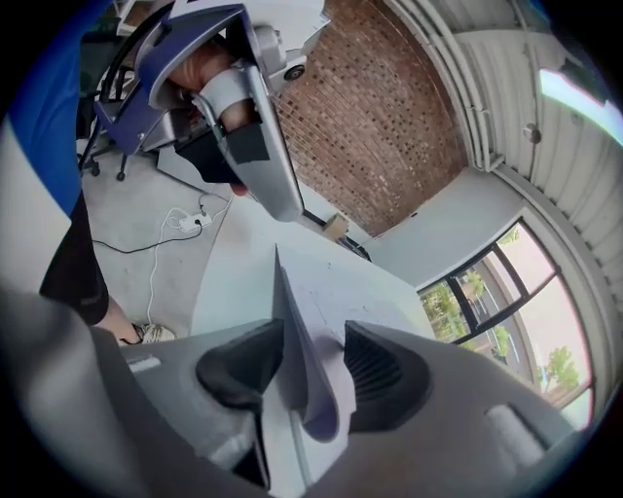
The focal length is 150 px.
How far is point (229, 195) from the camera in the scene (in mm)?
1265

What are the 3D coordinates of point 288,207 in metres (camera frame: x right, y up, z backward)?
(-0.019, 0.033, -0.113)

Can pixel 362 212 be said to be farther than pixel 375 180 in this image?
Yes

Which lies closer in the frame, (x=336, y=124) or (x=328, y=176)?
(x=336, y=124)

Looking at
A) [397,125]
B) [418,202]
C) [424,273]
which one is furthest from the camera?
[418,202]

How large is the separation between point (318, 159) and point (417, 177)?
1.47 meters

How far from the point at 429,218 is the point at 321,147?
201.2 cm

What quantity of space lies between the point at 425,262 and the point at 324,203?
175.6cm

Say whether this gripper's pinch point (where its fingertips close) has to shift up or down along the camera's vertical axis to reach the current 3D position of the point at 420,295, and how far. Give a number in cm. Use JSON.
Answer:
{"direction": "down", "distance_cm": 69.1}

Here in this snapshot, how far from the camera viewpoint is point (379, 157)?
1.54 meters

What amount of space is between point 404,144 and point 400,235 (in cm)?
147.4

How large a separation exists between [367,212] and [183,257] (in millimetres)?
2291

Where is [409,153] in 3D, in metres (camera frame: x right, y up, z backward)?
(1.256, 1.240, -1.491)

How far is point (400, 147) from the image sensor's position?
1442 millimetres

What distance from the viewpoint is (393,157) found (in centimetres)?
154.1

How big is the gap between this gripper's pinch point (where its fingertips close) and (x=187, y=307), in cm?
84.4

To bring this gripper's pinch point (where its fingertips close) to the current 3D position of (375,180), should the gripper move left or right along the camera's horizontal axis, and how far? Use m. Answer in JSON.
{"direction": "right", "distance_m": 0.858}

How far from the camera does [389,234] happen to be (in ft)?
8.25

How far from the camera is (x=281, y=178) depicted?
9.2cm

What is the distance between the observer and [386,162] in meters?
1.60

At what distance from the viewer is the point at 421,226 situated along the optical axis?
2097 mm

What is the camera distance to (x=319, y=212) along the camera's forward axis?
2.11 metres

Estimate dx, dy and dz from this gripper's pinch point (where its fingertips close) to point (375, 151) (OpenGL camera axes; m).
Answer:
(0.762, 1.226, -1.381)

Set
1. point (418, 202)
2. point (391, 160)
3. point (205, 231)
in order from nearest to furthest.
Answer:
point (205, 231)
point (391, 160)
point (418, 202)

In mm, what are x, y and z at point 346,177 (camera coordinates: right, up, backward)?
(431, 911, -1734)

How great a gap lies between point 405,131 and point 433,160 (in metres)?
0.68

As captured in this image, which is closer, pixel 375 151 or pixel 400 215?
pixel 375 151
